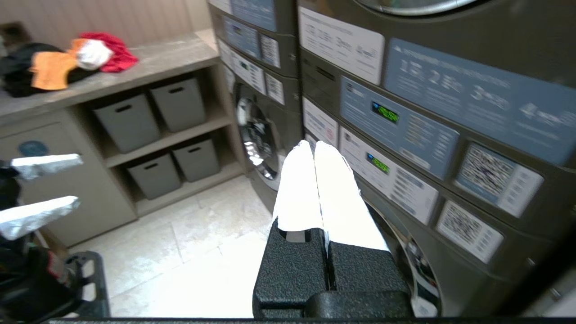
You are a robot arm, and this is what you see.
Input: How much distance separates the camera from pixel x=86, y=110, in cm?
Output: It's about 146.0 centimeters away.
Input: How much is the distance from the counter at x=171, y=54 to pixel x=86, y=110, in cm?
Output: Around 50.2 centimeters.
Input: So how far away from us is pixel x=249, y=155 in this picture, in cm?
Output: 153.0 centimeters.
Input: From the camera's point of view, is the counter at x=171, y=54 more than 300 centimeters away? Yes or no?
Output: no
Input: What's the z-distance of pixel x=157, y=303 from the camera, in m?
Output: The camera is 1.390 meters from pixel x=157, y=303.
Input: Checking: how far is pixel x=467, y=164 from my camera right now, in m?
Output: I'd estimate 0.472 meters.
